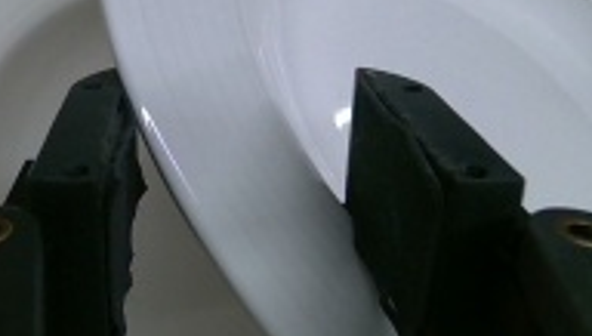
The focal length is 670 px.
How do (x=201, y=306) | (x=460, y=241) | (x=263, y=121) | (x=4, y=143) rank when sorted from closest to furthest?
1. (x=460, y=241)
2. (x=263, y=121)
3. (x=4, y=143)
4. (x=201, y=306)

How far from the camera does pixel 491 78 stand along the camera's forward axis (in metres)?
0.194

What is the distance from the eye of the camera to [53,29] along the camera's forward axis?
0.557ft

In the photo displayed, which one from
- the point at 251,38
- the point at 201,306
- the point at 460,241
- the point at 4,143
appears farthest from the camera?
the point at 201,306

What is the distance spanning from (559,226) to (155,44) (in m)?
0.056

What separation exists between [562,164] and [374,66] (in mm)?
60

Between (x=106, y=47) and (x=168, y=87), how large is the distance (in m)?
0.105

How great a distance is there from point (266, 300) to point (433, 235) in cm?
2.4

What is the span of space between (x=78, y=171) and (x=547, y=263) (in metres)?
0.049

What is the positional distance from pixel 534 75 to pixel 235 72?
128 millimetres

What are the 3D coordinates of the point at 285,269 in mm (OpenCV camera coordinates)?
(-2, 13, 92)

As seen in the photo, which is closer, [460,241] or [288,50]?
[460,241]

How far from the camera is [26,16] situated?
0.161m

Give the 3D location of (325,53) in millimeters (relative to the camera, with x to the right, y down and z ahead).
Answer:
(7, -29, 169)

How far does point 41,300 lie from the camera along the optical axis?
2.42 inches

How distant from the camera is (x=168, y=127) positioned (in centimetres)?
9.1

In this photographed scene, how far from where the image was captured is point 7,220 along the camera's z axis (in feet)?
0.226

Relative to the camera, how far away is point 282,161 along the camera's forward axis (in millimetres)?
99

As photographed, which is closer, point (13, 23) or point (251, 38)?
point (251, 38)

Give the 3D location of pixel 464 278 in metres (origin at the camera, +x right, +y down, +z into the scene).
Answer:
(0.018, 0.012, 0.080)

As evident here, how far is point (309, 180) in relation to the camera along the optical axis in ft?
0.329

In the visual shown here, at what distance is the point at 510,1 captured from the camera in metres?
0.207

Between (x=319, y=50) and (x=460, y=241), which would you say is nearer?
(x=460, y=241)
